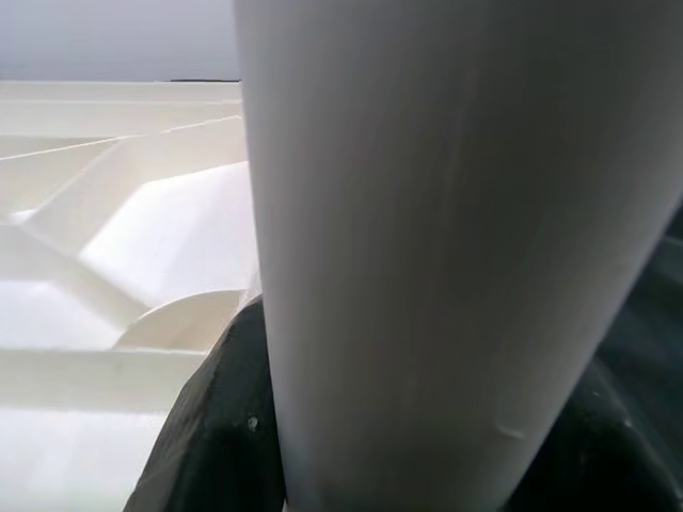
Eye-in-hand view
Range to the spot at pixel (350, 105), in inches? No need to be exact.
2
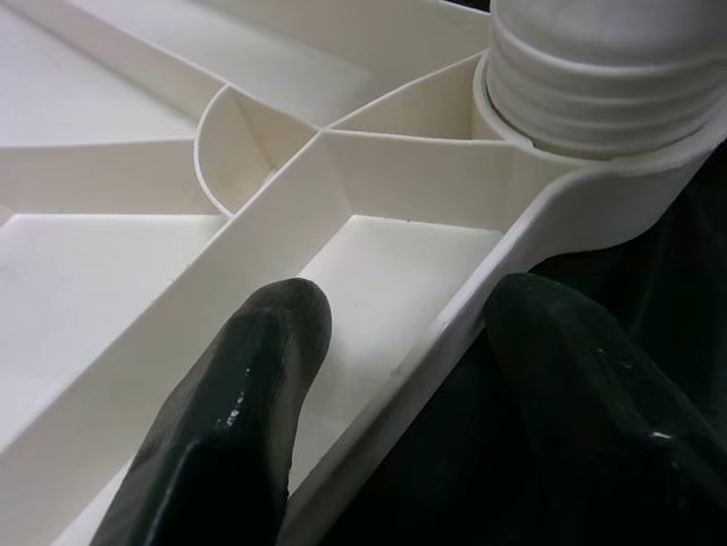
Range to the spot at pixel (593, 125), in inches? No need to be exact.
4
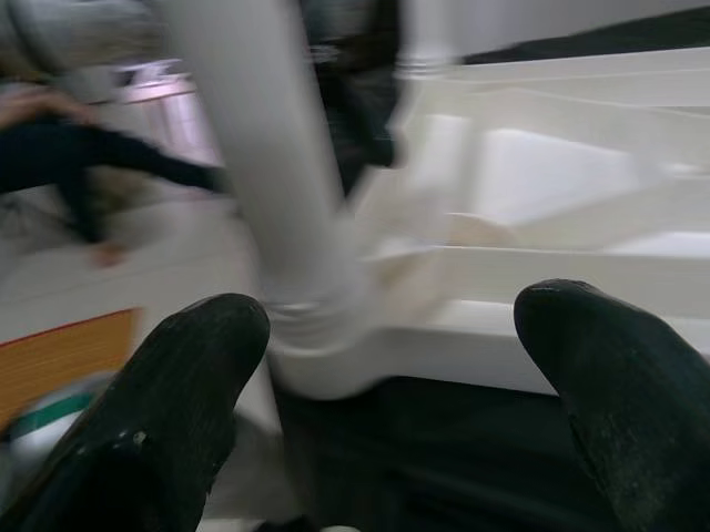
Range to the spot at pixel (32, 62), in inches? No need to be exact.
12
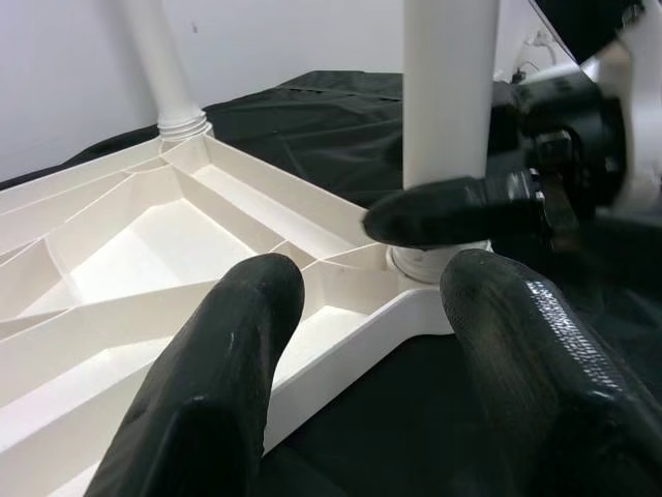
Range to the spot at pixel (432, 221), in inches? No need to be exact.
7
